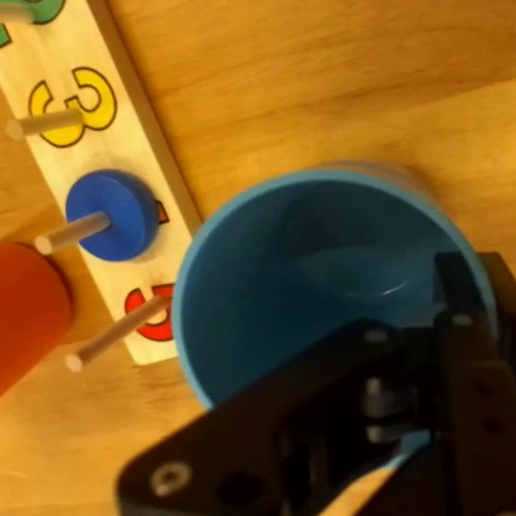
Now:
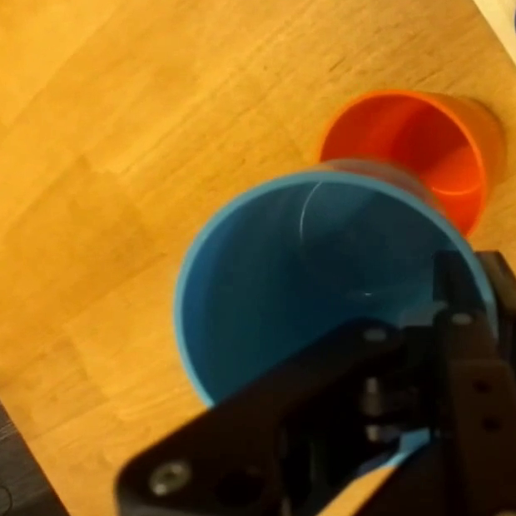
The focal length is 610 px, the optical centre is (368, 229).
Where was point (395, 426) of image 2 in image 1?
on the gripper
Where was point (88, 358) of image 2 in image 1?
out of view
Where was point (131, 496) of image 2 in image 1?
on the gripper
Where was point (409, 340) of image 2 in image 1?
on the gripper
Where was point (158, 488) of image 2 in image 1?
on the gripper
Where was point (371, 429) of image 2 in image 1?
on the gripper
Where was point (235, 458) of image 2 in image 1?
on the gripper
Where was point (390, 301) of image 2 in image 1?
moved
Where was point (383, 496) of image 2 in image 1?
on the gripper
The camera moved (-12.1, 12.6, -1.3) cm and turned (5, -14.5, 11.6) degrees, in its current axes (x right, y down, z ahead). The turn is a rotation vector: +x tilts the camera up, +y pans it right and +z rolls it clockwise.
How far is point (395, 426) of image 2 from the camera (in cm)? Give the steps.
Same point in image 1: it moves with the camera, so can't triangulate
Depth by eye ≈ 12.3 cm
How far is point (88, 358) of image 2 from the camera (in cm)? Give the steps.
Same point in image 1: out of view, so can't triangulate
Depth by eye ≈ 52.2 cm
